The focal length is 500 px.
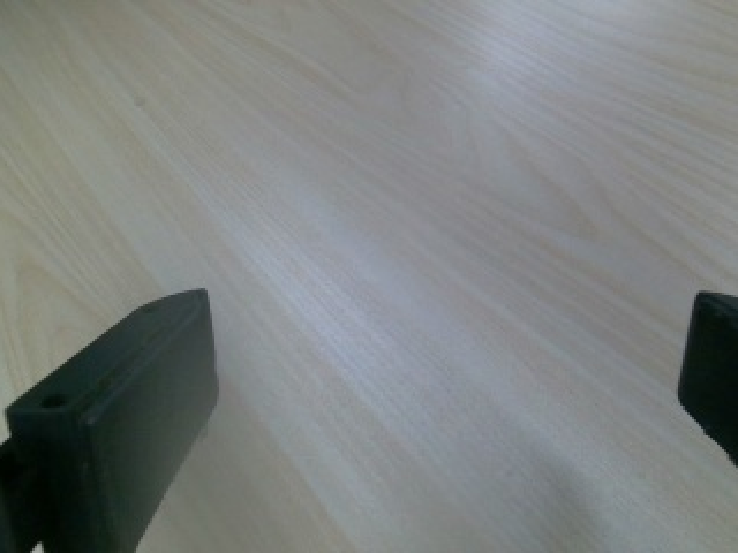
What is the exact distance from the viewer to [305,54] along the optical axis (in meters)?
0.258

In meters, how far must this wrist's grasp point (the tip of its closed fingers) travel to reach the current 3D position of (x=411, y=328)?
0.058

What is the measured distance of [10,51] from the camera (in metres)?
0.290

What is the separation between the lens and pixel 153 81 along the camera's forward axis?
0.854 feet

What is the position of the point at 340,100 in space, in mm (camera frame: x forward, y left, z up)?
(236, 13, 83)

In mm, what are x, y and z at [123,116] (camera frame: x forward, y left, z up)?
(248, 118, 77)

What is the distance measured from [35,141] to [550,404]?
255 mm

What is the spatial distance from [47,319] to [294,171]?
10.7 centimetres

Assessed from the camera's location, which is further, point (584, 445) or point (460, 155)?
point (460, 155)

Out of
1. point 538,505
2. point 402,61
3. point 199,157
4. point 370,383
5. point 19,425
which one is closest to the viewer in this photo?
point 19,425

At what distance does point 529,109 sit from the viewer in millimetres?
218

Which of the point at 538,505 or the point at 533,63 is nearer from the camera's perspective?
the point at 538,505

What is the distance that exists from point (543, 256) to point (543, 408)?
5.6cm

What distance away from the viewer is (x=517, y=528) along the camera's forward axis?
0.132 metres

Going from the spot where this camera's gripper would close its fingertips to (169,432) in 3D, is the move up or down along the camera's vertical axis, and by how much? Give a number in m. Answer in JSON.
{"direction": "down", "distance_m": 0.018}

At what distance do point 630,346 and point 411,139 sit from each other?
121 millimetres

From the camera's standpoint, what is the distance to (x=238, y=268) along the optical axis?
7.50 inches

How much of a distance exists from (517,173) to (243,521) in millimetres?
156

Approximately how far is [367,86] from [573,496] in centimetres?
19.3

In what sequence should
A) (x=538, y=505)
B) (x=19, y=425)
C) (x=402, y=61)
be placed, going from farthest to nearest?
(x=402, y=61)
(x=538, y=505)
(x=19, y=425)

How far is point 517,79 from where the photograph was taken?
0.753 feet

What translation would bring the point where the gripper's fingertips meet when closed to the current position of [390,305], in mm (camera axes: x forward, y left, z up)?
(62, 8, -4)

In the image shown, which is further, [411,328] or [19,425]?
[411,328]

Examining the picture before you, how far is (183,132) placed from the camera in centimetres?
23.6

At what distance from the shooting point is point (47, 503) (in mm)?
63

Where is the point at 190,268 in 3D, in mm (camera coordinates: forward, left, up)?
(193, 67, 3)

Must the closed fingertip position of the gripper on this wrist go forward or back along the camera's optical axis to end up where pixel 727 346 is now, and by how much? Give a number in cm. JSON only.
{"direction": "back", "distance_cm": 3.2}
